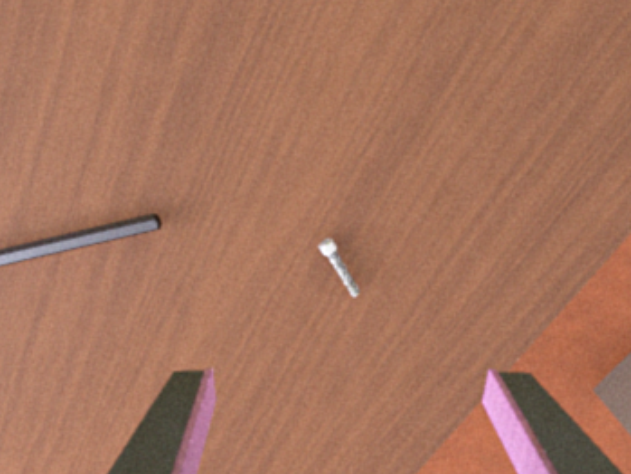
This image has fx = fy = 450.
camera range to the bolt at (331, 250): 0.178 m.
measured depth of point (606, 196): 0.180 m.
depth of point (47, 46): 0.149 m.
